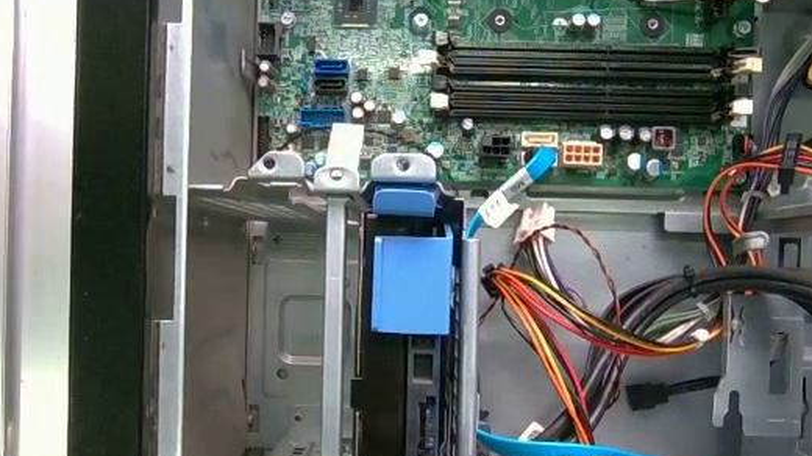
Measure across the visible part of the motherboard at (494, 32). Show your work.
Physical size ≈ 24.3 cm
Opposite edges: (260, 31), (755, 35)
Apparent size = √((755 - 260)² + (35 - 31)²) = 495 px
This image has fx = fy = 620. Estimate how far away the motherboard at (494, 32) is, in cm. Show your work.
Distance from the camera = focal length · physical size / apparent size = 620 · 24.3 / 495 = 30.4 cm
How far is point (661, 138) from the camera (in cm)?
29.6
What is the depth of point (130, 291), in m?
0.152
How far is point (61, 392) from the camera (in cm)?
33.3
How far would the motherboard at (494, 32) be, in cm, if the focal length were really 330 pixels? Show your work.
Distance from the camera = focal length · physical size / apparent size = 330 · 24.3 / 495 = 16.2 cm
